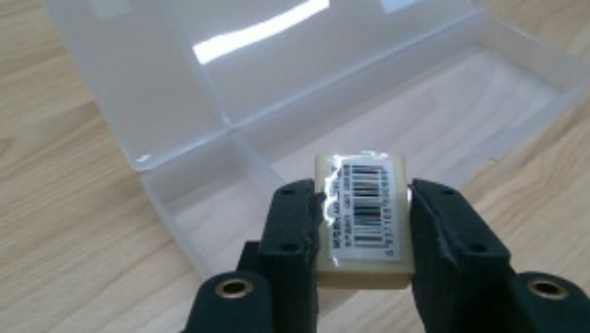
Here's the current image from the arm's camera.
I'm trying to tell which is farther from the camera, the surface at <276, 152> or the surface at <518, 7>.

the surface at <518, 7>

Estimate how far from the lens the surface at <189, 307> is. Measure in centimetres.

16.0 cm

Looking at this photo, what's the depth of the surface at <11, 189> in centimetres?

19.6 cm

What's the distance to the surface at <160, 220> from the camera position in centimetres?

18.6 cm

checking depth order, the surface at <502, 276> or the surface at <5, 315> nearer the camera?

the surface at <502, 276>

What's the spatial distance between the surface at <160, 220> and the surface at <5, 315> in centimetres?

6.1 cm

